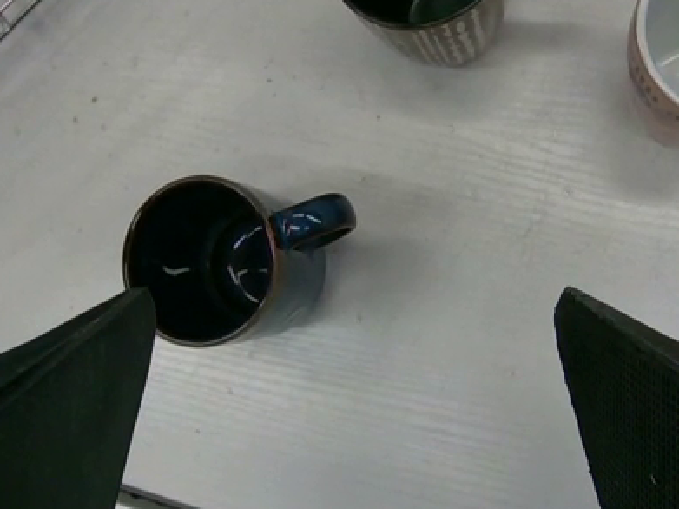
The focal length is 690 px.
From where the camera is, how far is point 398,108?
12.36 inches

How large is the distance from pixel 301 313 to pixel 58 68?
19.7cm

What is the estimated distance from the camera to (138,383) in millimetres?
145

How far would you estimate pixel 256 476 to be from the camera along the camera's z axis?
324mm

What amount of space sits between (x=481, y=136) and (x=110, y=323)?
213mm

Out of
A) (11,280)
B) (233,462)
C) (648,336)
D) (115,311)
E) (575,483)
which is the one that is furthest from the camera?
(11,280)

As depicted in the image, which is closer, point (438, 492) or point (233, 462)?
point (438, 492)

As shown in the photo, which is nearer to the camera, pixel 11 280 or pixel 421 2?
pixel 421 2

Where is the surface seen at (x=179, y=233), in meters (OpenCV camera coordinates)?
(-0.066, -0.009, 0.284)

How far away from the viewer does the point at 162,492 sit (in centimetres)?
33.7

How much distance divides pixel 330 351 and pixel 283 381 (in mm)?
27

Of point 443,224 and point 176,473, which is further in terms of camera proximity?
point 176,473

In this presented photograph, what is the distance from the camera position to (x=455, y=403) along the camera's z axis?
300mm

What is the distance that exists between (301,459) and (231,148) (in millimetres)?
151

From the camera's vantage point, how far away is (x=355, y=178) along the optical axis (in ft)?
1.044

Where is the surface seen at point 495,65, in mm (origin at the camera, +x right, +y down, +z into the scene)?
(71, -86, 302)

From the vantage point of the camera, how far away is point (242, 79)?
1.106 ft

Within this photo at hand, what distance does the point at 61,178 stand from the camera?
0.363 metres

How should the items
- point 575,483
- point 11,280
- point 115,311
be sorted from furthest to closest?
point 11,280 > point 575,483 > point 115,311

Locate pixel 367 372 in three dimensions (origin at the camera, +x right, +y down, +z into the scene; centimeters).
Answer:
(1.3, 5.3, 31.2)

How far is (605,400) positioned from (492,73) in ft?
0.687

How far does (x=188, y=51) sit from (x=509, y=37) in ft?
0.528

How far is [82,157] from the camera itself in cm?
36.1
